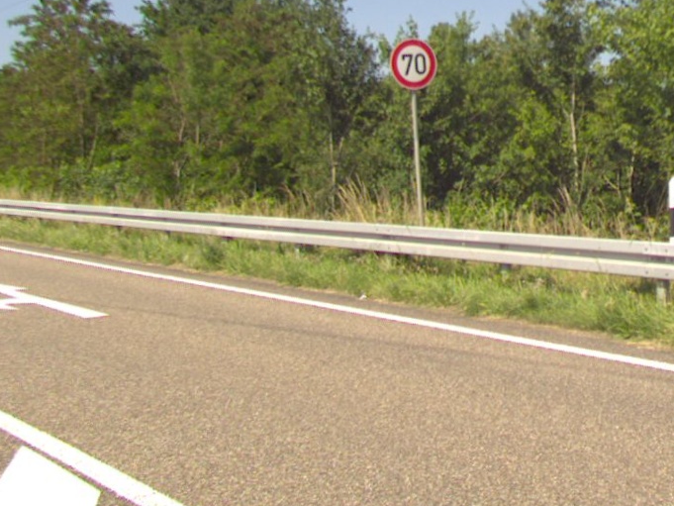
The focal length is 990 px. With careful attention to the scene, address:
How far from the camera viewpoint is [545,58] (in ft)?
55.1

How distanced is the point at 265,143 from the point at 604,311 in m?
22.4

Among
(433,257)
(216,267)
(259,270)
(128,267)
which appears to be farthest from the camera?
(128,267)

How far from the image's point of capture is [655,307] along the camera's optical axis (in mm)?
8065

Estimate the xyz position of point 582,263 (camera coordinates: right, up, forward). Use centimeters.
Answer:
(222, -12, 879)

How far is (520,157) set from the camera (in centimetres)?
2253

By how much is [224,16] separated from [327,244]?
33.5 m

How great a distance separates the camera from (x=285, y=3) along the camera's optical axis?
50862mm

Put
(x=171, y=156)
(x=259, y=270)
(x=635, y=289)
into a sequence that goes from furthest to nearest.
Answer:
(x=171, y=156) → (x=259, y=270) → (x=635, y=289)

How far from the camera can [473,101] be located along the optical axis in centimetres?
2351

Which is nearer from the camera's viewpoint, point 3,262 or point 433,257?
point 433,257

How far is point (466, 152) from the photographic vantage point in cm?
2291

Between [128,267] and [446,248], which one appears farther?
[128,267]

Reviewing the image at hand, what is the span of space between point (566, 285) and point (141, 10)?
4116 centimetres

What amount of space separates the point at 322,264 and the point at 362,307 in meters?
2.04

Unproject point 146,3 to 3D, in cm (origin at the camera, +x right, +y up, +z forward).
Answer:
(-857, 1113, 4685)

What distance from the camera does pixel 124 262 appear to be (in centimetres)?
1640

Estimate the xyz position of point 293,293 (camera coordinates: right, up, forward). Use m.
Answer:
(-0.47, -0.44, 11.86)

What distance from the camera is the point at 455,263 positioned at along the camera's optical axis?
11.1 meters

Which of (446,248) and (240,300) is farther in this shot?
(240,300)

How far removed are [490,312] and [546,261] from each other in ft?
2.33

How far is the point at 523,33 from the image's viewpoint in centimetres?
1734

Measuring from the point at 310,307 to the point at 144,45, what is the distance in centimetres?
3465
